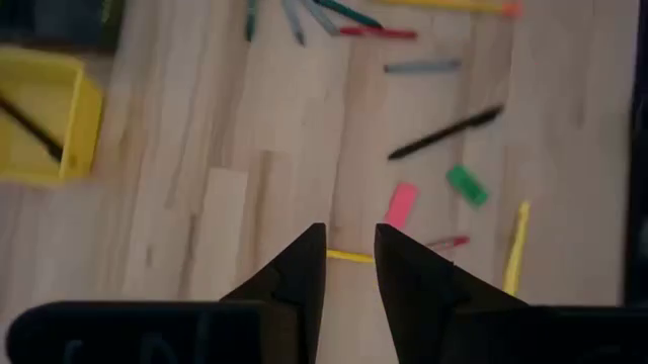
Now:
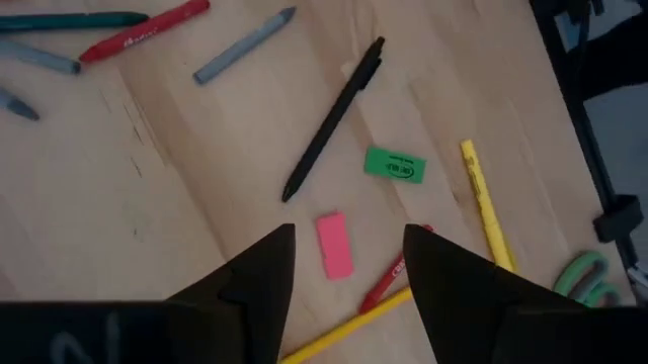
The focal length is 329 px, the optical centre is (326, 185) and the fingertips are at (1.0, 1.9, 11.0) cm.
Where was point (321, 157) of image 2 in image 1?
[423, 150]
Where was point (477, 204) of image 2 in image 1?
[510, 247]
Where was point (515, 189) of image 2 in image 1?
[545, 260]
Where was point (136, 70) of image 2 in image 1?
[359, 48]
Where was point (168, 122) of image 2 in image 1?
[357, 81]
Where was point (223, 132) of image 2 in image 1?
[380, 102]
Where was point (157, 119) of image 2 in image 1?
[352, 76]
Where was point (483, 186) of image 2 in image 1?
[521, 239]
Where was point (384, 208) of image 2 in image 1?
[445, 207]
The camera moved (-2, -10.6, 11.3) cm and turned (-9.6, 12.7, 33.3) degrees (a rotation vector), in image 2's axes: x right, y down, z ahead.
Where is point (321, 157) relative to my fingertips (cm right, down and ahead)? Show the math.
Match in image 1: (423, 150)
Lens distortion: small
Without the rotation = (423, 150) rotated by (9.6, -12.7, -33.3) degrees = (303, 69)
Parallax in y = 69 - 157 = -88 px
Pixels from centre = 69 - 185 = -116 px
Depth = (focal length × move down - pixels from centre × move ahead) / parallax = (329 × (-10.6) - (-116) × 11.3) / (-88) = (-3487.4 - (-1310.8)) / (-88) = -2176.6 / (-88) = 24.7 cm
Right of the camera = (x - centre x) × depth / focal length = (321 - 326) × 24.7 / 329 = -0.4 cm
Down from the camera = (y - centre y) × depth / focal length = (157 - 185) × 24.7 / 329 = -2.1 cm
Offset = (right, down, depth) - fingertips = (-0.4, -2.1, 24.7) - (1.0, 1.9, 11.0) = (-1.4, -4.0, 13.7) cm
Between the fingers? no
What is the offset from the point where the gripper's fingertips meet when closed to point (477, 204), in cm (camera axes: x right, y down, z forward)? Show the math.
Match in image 1: (510, 247)
Lens distortion: small
Without the rotation = (510, 247) rotated by (9.6, -12.7, -33.3) degrees = (416, 109)
Parallax in y = 109 - 204 = -95 px
Pixels from centre = 109 - 185 = -76 px
Depth = (focal length × move down - pixels from centre × move ahead) / parallax = (329 × (-10.6) - (-76) × 11.3) / (-95) = (-3487.4 - (-858.8)) / (-95) = -2628.6 / (-95) = 27.7 cm
Right of the camera = (x - centre x) × depth / focal length = (477 - 326) × 27.7 / 329 = 12.7 cm
Down from the camera = (y - centre y) × depth / focal length = (204 - 185) × 27.7 / 329 = 1.6 cm
Offset = (right, down, depth) - fingertips = (12.7, 1.6, 27.7) - (1.0, 1.9, 11.0) = (11.7, -0.3, 16.7) cm
Between the fingers? no
